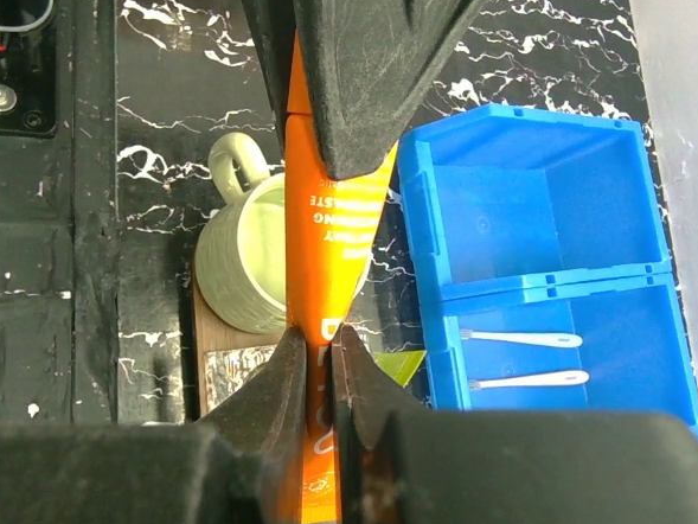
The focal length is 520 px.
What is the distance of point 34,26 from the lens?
0.355m

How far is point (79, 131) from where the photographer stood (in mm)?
372

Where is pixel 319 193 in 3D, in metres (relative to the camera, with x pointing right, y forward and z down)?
(-0.007, 0.120, -0.016)

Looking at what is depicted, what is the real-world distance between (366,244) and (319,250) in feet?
0.042

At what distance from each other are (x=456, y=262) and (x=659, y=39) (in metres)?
0.510

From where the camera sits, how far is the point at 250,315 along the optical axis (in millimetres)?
324

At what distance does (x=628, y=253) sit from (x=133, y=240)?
46.6 centimetres

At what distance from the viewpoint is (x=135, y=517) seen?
0.029m

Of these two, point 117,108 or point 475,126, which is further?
point 475,126

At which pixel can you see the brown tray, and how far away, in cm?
(205,333), 36.1 cm

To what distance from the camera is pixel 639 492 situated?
0.103 feet

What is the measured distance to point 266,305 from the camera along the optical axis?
301mm

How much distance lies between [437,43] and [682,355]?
0.494 metres

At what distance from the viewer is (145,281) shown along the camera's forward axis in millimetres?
373

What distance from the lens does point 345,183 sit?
120mm

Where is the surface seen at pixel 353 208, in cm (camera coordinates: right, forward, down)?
(0.1, 12.3, -1.3)

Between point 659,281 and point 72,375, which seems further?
point 659,281

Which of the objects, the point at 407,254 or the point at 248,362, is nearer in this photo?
the point at 248,362
